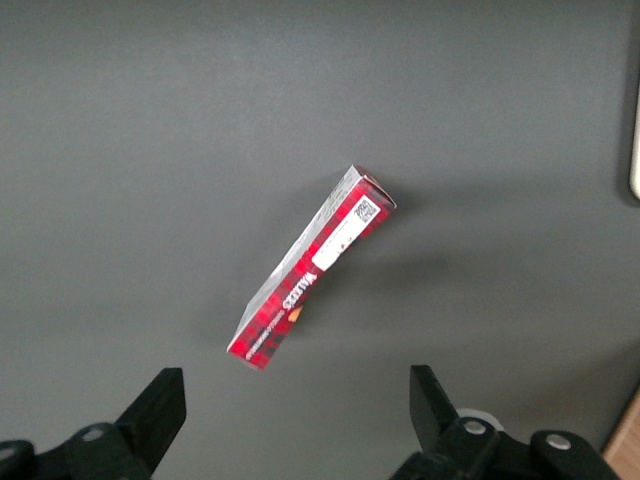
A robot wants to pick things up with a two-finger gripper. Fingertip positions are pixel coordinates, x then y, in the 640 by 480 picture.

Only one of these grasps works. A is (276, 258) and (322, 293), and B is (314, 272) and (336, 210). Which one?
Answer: A

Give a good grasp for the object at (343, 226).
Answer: [[282, 255], [323, 284]]

